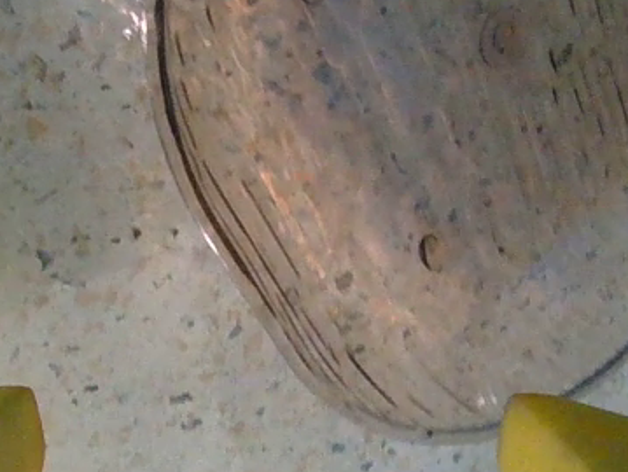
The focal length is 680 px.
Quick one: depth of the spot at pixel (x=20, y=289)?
It's about 10.9 centimeters away.
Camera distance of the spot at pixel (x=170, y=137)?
Maybe 11.1 centimeters.
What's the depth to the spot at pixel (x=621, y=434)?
8.1 centimeters from the camera.
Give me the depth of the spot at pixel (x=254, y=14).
The depth is 11.1 centimeters.
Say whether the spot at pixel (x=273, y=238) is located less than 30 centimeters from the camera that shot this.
Yes
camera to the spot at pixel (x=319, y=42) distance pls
Around 11.8 centimeters.
